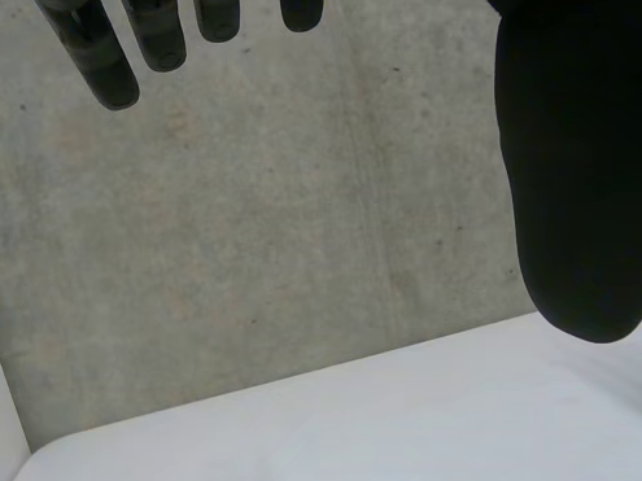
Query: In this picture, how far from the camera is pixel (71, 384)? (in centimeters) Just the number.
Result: 74.8
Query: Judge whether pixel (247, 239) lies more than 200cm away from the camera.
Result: nope
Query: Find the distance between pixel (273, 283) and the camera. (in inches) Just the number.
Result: 30.4
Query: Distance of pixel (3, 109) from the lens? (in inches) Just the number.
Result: 26.5
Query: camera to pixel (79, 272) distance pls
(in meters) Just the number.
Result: 0.724
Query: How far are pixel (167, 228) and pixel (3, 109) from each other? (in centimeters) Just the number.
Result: 26.7
